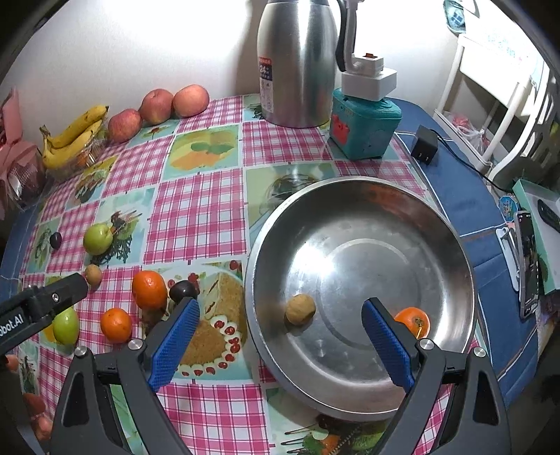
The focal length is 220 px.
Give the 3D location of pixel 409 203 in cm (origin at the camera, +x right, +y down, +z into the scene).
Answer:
(14.6, -4.2, 20.6)

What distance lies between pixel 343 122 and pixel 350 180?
0.319 ft

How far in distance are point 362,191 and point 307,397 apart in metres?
0.202

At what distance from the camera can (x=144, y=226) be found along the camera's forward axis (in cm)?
22.9

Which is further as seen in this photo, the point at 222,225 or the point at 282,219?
the point at 222,225

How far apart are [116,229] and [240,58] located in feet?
1.280

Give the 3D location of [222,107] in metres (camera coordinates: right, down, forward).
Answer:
(-0.114, -0.266, 0.359)

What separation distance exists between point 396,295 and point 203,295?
18.8 centimetres

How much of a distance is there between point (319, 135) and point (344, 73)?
0.400 feet

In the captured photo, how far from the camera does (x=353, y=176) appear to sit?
213 millimetres

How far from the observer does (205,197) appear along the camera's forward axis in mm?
245

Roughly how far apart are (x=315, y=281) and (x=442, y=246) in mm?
152

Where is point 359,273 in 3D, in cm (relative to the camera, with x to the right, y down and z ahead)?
(7.9, 3.2, 19.9)

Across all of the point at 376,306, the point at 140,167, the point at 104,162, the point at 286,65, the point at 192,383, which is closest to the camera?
the point at 376,306

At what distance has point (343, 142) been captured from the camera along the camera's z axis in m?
0.263

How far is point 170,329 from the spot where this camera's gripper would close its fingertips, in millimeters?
69

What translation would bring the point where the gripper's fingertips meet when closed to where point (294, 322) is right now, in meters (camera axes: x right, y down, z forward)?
(0.011, 0.030, 0.037)

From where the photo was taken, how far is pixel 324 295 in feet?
0.624

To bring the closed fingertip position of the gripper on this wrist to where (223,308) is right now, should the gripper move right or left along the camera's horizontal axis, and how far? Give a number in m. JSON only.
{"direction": "left", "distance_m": 0.052}

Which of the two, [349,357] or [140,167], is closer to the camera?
[349,357]

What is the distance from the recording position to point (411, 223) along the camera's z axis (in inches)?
8.34

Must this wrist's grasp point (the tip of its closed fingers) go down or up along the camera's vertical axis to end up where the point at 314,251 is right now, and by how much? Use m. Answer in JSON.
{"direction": "up", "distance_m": 0.026}

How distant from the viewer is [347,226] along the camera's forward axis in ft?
0.730

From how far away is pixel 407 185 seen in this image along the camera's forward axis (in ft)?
0.827

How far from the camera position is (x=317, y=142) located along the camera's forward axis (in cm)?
29.2

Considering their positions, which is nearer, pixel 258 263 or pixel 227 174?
pixel 258 263

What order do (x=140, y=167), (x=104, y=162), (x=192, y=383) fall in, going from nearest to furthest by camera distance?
(x=192, y=383) < (x=140, y=167) < (x=104, y=162)
